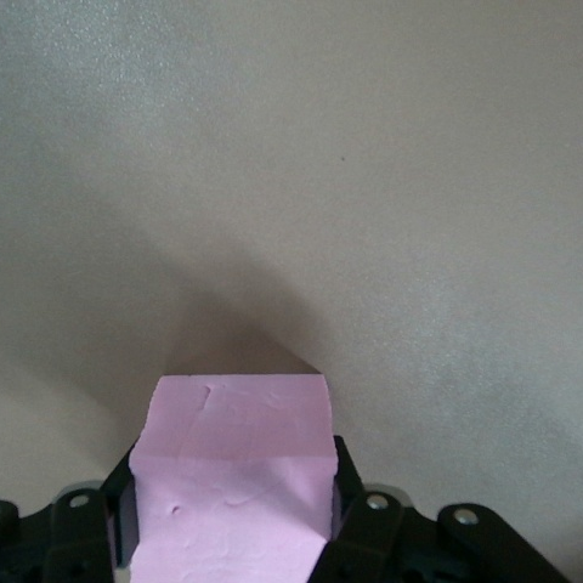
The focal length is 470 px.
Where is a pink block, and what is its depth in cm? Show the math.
Location: (235, 452)
Endpoints: (136, 479), (332, 479)
Apparent size = 332 - 136 = 196 px
Actual size ≈ 5.3 cm
Depth = focal length · actual size / apparent size = 470 · 5.3 / 196 = 12.7 cm
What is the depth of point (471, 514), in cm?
10.6
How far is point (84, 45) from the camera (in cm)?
15.8
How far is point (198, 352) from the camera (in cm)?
18.0
